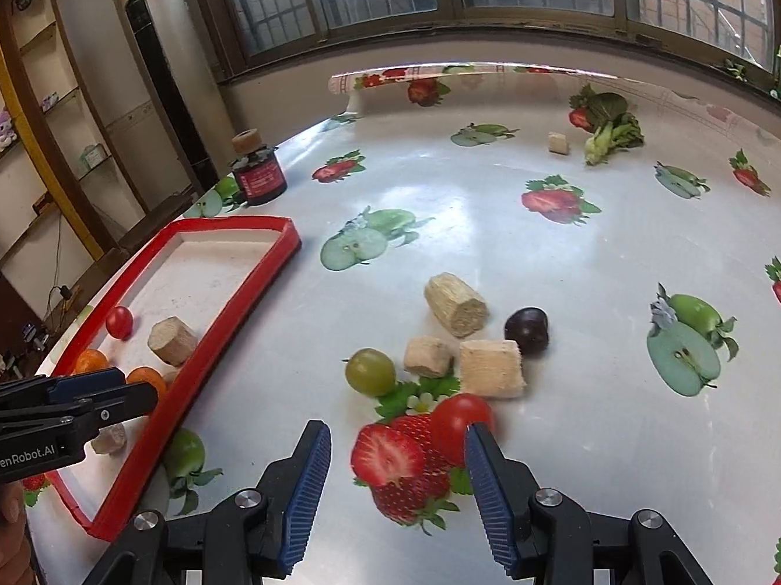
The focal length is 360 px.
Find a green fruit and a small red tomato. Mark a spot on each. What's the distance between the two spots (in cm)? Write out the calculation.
Green fruit: at (371, 372), depth ~ 19.1 cm
Small red tomato: at (118, 319), depth ~ 27.4 cm
Gap across the image ~ 26.0 cm
Depth gap = 27.4 - 19.1 = 8.3 cm
Total distance = sqrt(gap across the image**2 + depth gap**2) = sqrt(26.0**2 + 8.3**2) = 27.3 cm
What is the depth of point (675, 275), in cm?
21.4
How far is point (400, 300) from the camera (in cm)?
24.8
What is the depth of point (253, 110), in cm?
163.5
